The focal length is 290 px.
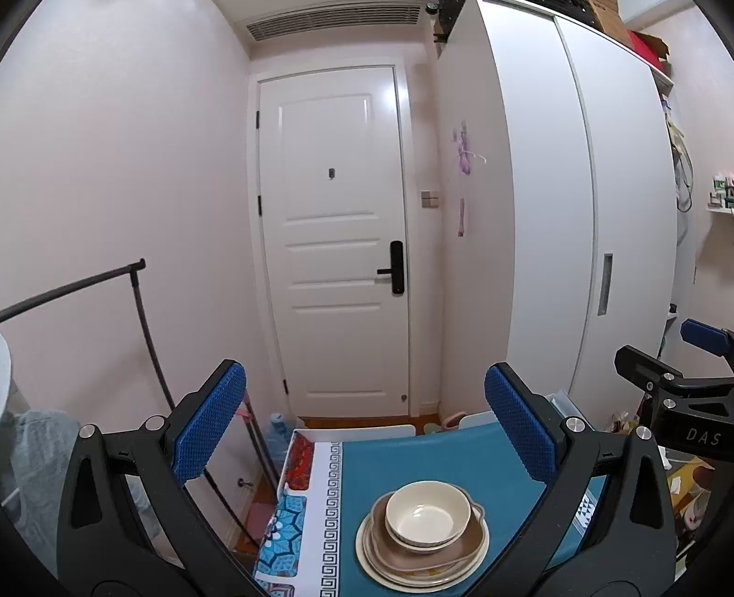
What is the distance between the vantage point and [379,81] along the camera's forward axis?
3.712ft

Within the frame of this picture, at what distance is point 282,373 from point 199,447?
167.8 centimetres

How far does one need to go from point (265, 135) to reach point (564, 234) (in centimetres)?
140.8

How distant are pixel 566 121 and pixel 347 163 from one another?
39.78 inches

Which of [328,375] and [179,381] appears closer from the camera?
[179,381]

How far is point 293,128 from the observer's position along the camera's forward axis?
1.241m

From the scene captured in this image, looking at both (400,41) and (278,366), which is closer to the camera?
(400,41)

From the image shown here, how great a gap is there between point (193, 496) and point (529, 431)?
1.085 metres

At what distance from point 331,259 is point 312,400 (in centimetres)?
88.8

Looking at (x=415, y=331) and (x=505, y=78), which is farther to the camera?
(x=415, y=331)

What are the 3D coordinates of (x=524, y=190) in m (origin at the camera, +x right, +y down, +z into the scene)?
(0.397, -0.268, 0.604)

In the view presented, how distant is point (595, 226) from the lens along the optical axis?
612mm

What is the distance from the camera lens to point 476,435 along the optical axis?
1.858ft

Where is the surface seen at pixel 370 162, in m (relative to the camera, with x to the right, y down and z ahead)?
(0.016, -0.653, 1.268)

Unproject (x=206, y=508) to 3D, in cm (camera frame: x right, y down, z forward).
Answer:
(-58.5, 77.9, 71.4)

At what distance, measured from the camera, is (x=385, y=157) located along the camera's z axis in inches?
49.33

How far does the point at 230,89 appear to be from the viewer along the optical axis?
985 millimetres

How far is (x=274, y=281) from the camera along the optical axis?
147.8 centimetres

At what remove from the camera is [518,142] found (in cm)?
56.6

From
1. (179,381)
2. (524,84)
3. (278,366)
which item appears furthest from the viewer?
(278,366)

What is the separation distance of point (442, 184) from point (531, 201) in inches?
26.97

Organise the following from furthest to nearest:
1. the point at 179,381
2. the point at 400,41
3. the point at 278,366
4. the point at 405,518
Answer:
the point at 278,366 > the point at 400,41 > the point at 179,381 > the point at 405,518

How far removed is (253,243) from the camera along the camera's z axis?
1.402 metres
